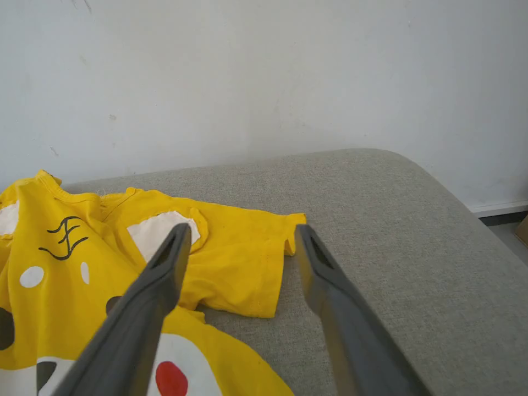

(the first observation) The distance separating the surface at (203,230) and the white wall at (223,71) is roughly 25.2 cm.
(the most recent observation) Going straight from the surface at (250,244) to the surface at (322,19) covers 32.1 cm.
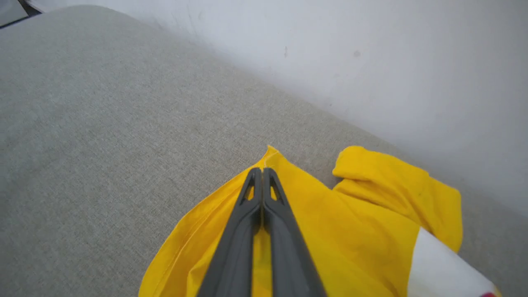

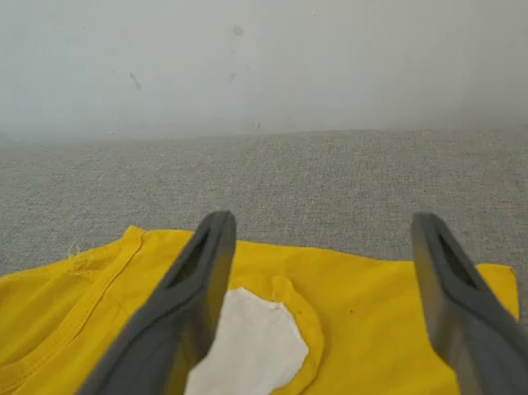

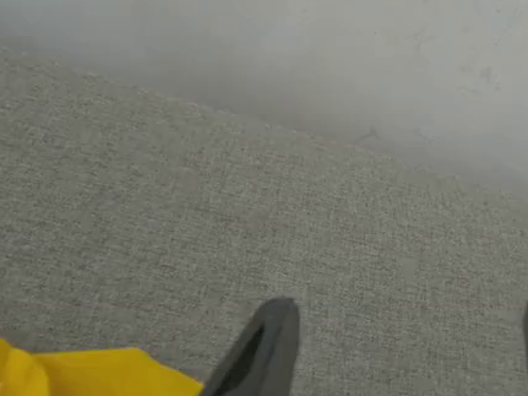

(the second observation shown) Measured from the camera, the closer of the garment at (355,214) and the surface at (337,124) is the garment at (355,214).
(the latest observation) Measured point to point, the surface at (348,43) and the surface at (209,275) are 15.1 cm apart.
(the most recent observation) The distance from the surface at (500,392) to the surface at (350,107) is 18.6 cm.
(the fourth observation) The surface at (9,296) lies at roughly 20.0 cm from the camera.
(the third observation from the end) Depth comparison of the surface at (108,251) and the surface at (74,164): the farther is the surface at (74,164).
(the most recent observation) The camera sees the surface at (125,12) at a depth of 32.9 cm.
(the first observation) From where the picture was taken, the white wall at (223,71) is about 38.6 cm away.
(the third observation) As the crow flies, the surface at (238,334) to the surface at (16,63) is 41.9 cm.
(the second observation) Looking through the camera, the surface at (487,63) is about 22.1 cm away.
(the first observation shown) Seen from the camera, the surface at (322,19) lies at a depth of 36.1 cm.
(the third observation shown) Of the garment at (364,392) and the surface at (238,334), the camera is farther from the surface at (238,334).
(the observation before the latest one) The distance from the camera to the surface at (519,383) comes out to 6.6 cm.
